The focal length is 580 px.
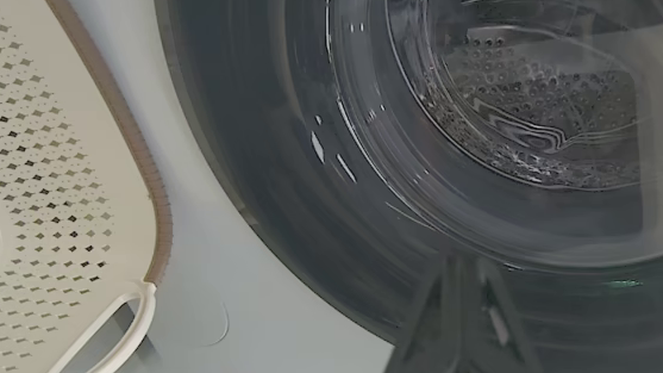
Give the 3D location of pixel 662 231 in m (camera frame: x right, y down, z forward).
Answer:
(0.235, 0.032, 0.381)

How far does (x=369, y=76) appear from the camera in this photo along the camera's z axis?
0.42m

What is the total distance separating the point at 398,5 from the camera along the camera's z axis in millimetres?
396

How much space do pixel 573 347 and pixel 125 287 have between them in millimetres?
337

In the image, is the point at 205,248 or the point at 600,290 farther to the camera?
the point at 205,248

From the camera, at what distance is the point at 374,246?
432 millimetres

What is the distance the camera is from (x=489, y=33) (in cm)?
38.8

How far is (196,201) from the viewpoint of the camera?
0.53 metres

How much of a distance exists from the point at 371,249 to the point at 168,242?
6.86 inches

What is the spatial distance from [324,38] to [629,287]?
0.28 m

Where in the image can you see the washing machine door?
(245, 105)

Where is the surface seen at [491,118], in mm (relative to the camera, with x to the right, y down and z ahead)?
(116, -49, 412)

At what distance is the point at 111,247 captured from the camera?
1.604 feet

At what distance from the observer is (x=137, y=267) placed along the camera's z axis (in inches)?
19.13

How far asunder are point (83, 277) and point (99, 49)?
17.0 centimetres

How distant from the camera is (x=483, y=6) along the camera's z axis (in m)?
0.38

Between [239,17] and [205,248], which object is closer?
[239,17]
